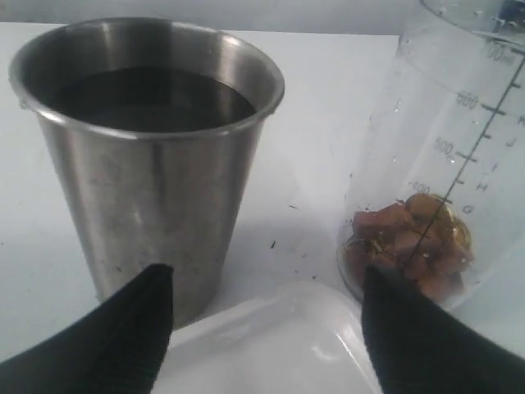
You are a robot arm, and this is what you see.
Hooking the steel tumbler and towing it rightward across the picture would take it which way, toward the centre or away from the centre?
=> Toward the centre.
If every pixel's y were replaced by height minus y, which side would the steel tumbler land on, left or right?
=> Left.
